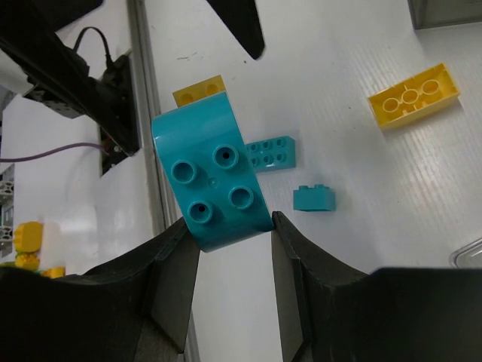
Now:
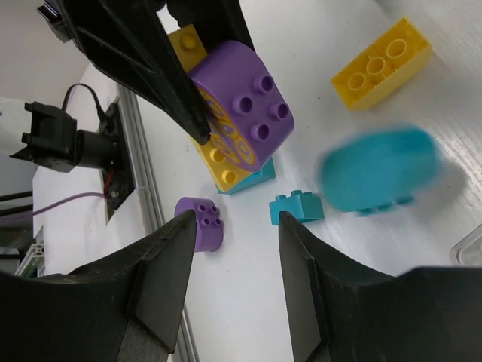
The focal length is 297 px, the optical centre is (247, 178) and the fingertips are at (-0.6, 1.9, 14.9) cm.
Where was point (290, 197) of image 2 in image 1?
[312, 189]
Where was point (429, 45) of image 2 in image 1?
[458, 92]
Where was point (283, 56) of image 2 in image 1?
[324, 62]
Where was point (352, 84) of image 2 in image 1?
[387, 106]
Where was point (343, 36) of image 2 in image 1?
[383, 60]
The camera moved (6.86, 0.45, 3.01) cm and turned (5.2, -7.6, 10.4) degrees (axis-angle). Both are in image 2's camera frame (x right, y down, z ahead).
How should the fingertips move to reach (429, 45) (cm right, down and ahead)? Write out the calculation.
In image 1: (458, 92)
Lens distortion: small
Without the rotation = (458, 92) rotated by (-5.2, 7.6, -10.4) degrees = (497, 70)
Shift in x = 497 − 429 = 68 px
Pixels from centre = 497 − 247 = 250 px
Depth = (focal length × move right − pixels from centre × move ahead) / shift = (297 × 6.86 − 250 × 3.01) / 68 = (2037.42 − 752.5) / 68 = 1284.92 / 68 = 18.9 cm
Right of the camera ≈ 11.7 cm
Down from the camera ≈ -8.7 cm
Offset = (right, down, depth) − fingertips = (11.7, -8.7, 18.9) − (-0.6, 1.9, 14.9) = (12.3, -10.6, 4.0) cm
Would the fingertips close on that exact spot? no
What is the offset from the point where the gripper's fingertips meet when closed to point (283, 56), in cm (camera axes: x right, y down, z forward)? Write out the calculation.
In image 1: (324, 62)
Lens distortion: small
Without the rotation = (324, 62) rotated by (-5.2, 7.6, -10.4) degrees = (344, 73)
Shift in x = 344 − 283 = 61 px
Pixels from centre = 344 − 247 = 97 px
Depth = (focal length × move right − pixels from centre × move ahead) / shift = (297 × 6.86 − 97 × 3.01) / 61 = (2037.42 − 291.97) / 61 = 1745.45 / 61 = 28.6 cm
Right of the camera = (x − centre x) × depth / focal length = (283 − 247) × 28.6 / 297 = 3.5 cm
Down from the camera = (y − centre y) × depth / focal length = (56 − 178) × 28.6 / 297 = -11.7 cm
Offset = (right, down, depth) − fingertips = (3.5, -11.7, 28.6) − (-0.6, 1.9, 14.9) = (4.1, -13.6, 13.7) cm
Would the fingertips close on that exact spot? no
